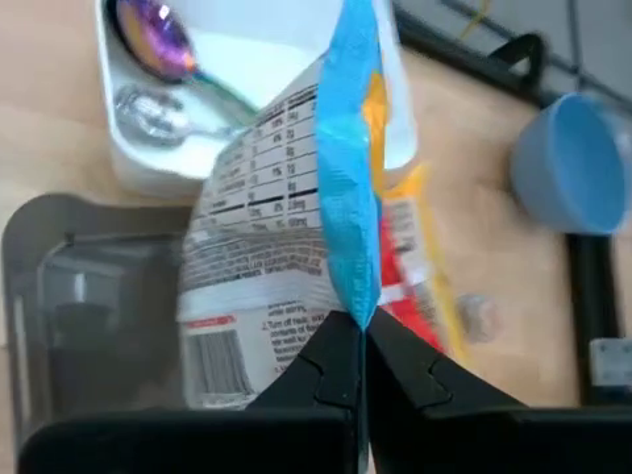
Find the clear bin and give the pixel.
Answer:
[71,310]

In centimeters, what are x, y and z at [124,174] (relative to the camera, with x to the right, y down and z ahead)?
(-11.3, -3.7, 24.9)

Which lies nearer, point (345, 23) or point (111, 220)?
point (345, 23)

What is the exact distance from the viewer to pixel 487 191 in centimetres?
46.3

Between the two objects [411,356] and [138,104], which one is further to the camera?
[138,104]

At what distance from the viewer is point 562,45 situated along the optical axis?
2399mm

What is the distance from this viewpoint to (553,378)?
0.466 metres

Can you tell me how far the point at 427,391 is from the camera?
2.44 inches

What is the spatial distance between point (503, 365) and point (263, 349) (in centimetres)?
39.0

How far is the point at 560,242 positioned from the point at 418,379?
1.740 ft

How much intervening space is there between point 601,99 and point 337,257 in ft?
10.022

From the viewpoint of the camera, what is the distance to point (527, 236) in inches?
19.10

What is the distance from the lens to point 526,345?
1.483 ft

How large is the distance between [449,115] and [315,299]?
0.401 meters

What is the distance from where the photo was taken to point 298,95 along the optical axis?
0.113 meters

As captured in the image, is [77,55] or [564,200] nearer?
[77,55]

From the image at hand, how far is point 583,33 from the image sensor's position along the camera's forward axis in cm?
254.8

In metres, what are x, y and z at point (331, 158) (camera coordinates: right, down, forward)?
(0.003, -0.017, 0.094)
